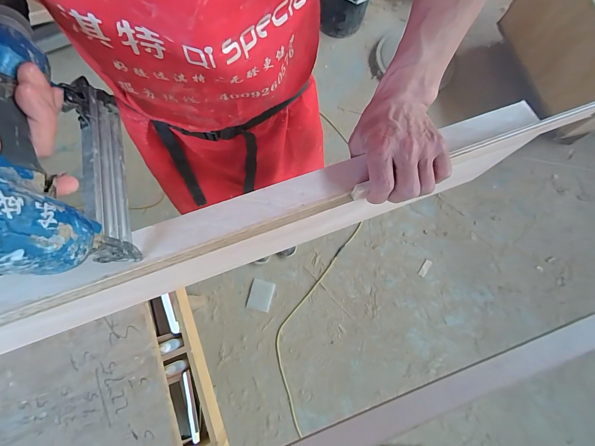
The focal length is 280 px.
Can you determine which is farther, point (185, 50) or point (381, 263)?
point (381, 263)

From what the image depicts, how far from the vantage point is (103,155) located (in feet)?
0.95

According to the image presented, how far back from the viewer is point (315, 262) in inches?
47.39

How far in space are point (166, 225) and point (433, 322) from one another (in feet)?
3.84

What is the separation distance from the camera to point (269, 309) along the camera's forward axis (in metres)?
1.16

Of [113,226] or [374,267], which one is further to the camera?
[374,267]

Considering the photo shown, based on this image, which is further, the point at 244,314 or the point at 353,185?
the point at 244,314

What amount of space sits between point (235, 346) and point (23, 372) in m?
0.79

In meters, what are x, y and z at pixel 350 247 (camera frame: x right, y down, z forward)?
(0.230, 0.107, 1.212)

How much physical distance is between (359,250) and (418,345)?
0.44 metres

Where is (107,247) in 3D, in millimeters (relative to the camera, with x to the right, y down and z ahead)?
(-166, 21, 245)

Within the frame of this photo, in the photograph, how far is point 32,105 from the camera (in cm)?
21.3

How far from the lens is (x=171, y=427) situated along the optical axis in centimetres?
38.2

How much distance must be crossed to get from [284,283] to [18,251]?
41.03 inches

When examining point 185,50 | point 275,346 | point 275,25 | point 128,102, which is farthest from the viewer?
point 275,346

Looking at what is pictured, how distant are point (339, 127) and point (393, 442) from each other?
4.485ft

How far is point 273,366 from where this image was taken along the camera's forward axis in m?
1.10

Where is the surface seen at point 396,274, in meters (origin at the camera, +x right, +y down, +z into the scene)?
(0.417, 0.216, 1.172)

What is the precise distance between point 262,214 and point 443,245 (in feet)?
3.61

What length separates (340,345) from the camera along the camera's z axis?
111.6 centimetres

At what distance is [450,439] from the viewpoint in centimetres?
104.8

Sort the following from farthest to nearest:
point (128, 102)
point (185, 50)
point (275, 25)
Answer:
point (128, 102), point (275, 25), point (185, 50)

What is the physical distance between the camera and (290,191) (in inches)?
12.67
